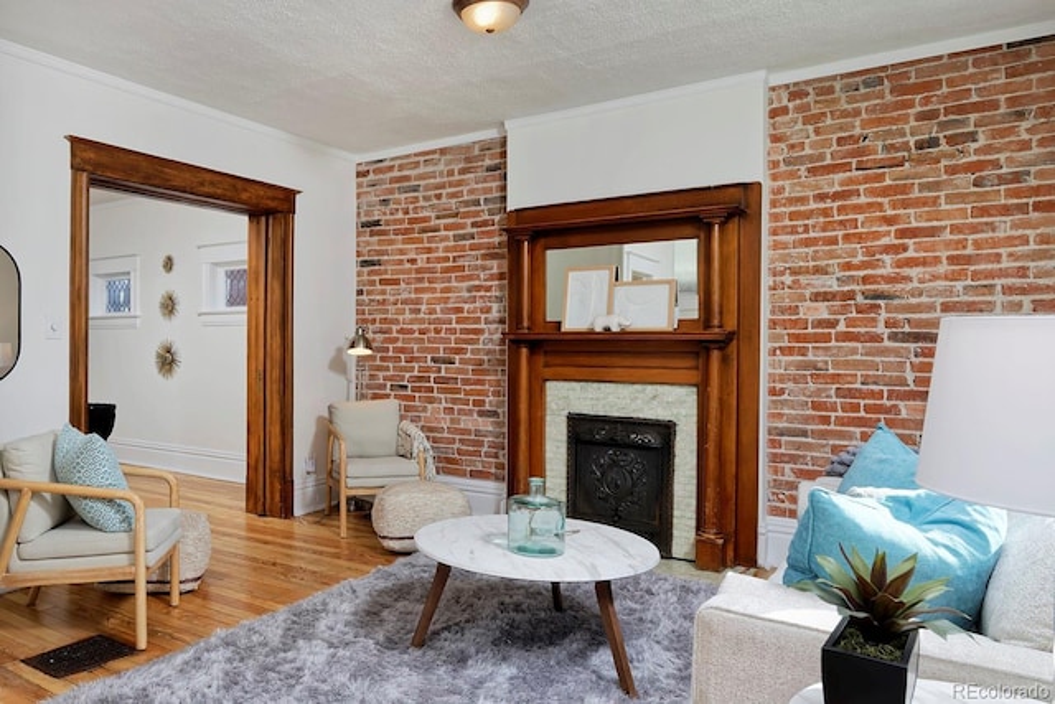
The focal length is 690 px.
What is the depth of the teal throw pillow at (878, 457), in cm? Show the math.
Endpoints: (839, 488), (919, 488)
Actual size: about 25.8 cm
Apparent size = 919 - 839 = 80 px
Distance from the camera = focal length * actual size / apparent size = 690 * 25.8 / 80 = 222.5 cm
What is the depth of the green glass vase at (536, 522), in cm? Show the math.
Endpoints: (536, 476), (536, 557)
Actual size: about 30.0 cm
Apparent size = 557 - 476 = 81 px
Distance from the camera = focal length * actual size / apparent size = 690 * 30.0 / 81 = 255.6 cm
